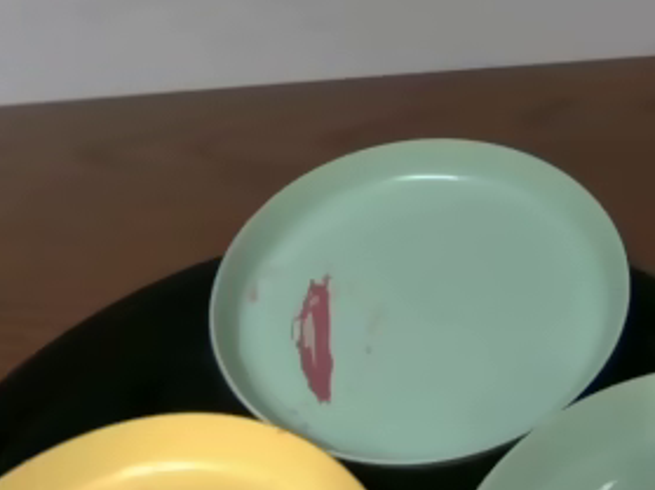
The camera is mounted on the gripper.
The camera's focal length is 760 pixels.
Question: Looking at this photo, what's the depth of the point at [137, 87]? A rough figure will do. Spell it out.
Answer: Twenty-six inches.

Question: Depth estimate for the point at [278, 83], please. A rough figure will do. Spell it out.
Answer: Twenty-five inches.

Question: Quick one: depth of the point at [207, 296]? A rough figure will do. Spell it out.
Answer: Fifteen inches.

